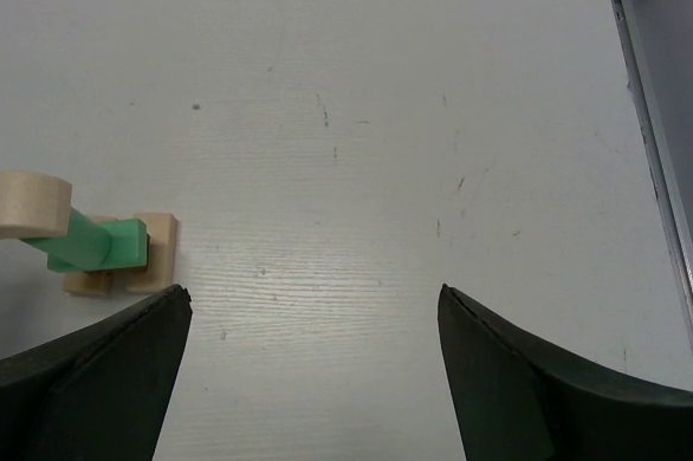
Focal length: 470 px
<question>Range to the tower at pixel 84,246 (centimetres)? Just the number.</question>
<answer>27</answer>
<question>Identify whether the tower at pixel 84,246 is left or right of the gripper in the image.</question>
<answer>left</answer>
